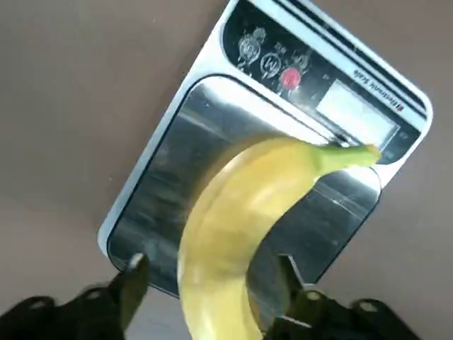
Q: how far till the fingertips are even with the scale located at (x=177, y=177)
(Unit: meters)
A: 0.025 m
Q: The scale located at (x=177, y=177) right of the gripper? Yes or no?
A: No
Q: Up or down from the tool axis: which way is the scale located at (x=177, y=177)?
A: Up
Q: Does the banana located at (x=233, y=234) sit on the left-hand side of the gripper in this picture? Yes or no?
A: No
